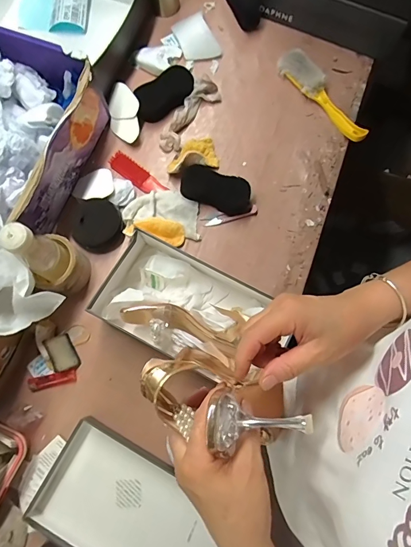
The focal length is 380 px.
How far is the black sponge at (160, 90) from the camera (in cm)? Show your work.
Opposite edges: (137, 114), (193, 78)
Real span across the line of sight: about 12.9 cm
Span in pixels = sqrt((193 - 137)^2 + (114 - 78)^2) = 67 px
Depth = focal length * real span / span in pixels = 380 * 12.9 / 67 = 73.2 cm
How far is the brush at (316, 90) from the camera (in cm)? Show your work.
Opposite edges: (283, 54), (365, 136)
Real span across the line of sight: about 22.6 cm
Span in pixels = sqrt((365 - 283)^2 + (136 - 54)^2) = 116 px
Depth = focal length * real span / span in pixels = 380 * 22.6 / 116 = 74.0 cm
